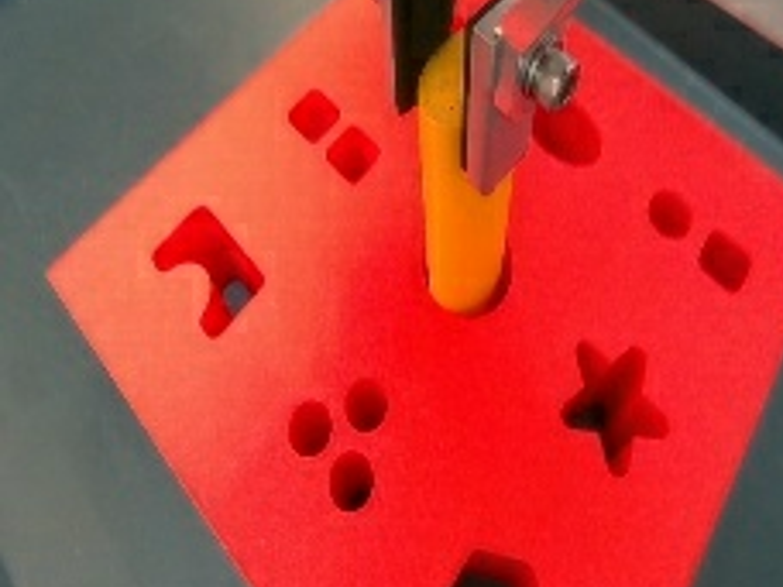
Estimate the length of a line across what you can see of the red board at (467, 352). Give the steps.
Physical span ≈ 23.1 cm
Edge pixels: (242, 565), (709, 125)
Span in pixels = √((709 - 242)² + (565 - 125)²) = 642 px
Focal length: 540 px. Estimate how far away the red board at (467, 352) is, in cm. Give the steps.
Distance = focal length · physical span / span in pixels = 540 · 23.1 / 642 = 19.4 cm
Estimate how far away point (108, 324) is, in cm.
19.9
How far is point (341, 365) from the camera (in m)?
0.194
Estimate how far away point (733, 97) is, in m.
0.311
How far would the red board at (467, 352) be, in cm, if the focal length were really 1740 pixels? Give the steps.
Distance = focal length · physical span / span in pixels = 1740 · 23.1 / 642 = 62.6 cm
